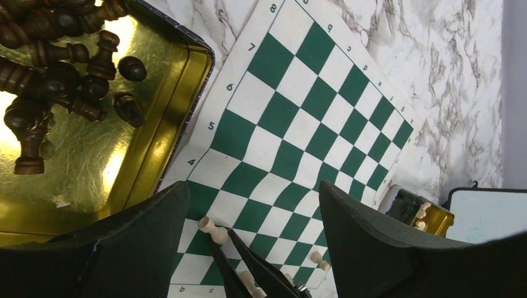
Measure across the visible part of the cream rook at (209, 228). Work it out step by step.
Actual span ≈ 3.4 cm
Edge pixels: (199, 221), (227, 240)
Span in pixels = √((227 - 199)² + (240 - 221)²) = 34 px
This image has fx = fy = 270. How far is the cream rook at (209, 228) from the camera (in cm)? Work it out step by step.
Depth = focal length · actual span / span in pixels = 270 · 3.4 / 34 = 27.0 cm
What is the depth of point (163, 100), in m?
0.199
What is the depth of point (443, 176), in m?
0.544
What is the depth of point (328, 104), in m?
0.296
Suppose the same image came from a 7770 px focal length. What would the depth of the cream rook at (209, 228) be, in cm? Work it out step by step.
Depth = focal length · actual span / span in pixels = 7770 · 3.4 / 34 = 777.0 cm
